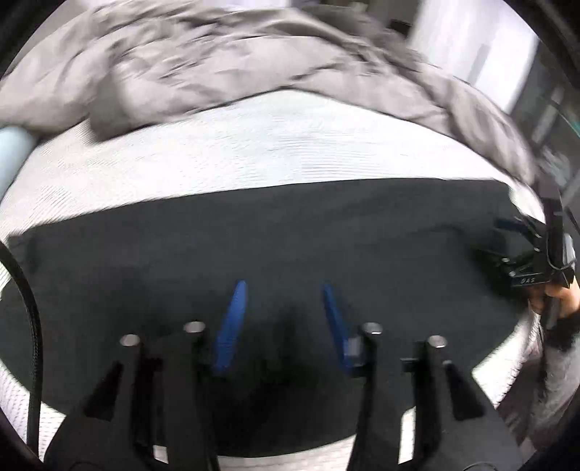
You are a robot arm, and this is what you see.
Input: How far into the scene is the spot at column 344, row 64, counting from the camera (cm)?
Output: 53.6 centimetres.
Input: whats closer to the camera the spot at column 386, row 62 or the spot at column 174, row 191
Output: The spot at column 174, row 191.
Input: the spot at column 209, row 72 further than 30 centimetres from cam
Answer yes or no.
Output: Yes.
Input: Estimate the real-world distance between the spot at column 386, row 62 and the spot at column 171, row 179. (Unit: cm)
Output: 74.1 centimetres.
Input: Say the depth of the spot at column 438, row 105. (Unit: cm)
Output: 54.1 centimetres.
